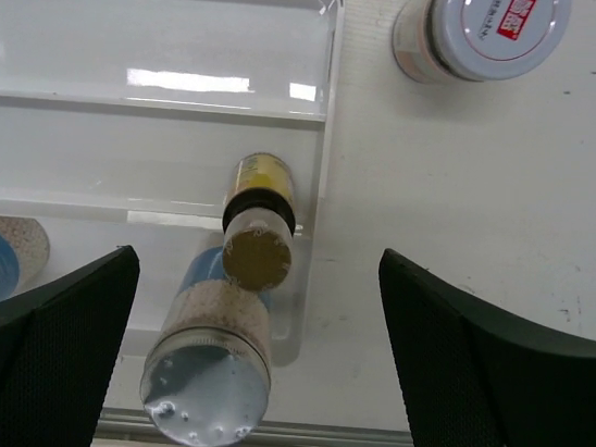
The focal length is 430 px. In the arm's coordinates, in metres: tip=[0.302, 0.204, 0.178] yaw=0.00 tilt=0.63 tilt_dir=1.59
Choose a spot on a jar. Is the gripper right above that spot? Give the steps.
Jar: at (493, 7)
Where the gripper would land: (260, 241)
Gap right in the picture: about 0.108 m
Gap up in the picture: about 0.098 m
Picture right, in the arm's axes = (cos(yaw), sin(yaw)) = (cos(0.00), sin(0.00)) = (1.000, 0.000)
Picture up, in the arm's axes = (-sin(yaw), cos(yaw)) = (0.000, 1.000)
Move = gap right * picture right + gap up * picture up = 0.108 * (1.000, 0.000) + 0.098 * (0.000, 1.000) = (0.108, 0.098) m
New position = tip + move = (0.302, 0.204) + (0.108, 0.098) = (0.410, 0.302) m
Distance to move = sqrt(0.108^2 + 0.098^2) = 0.146 m
Lined up (within 0.02 m)? 0.146 >= 0.02, so no
